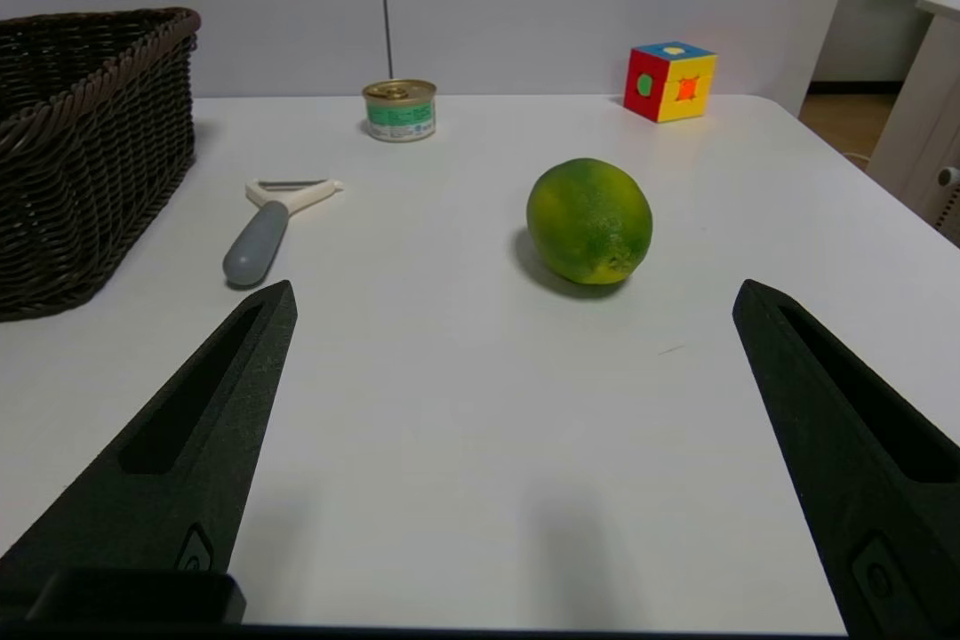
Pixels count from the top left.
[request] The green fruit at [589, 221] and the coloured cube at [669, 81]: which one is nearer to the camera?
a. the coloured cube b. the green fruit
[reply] b.
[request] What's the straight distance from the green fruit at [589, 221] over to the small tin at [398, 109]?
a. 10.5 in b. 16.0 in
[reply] a.
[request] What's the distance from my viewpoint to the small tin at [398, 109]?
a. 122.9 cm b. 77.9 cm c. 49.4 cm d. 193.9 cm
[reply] c.
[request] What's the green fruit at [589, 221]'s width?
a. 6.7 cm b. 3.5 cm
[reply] a.
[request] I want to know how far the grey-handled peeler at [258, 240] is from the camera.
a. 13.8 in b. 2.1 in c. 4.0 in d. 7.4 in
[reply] a.
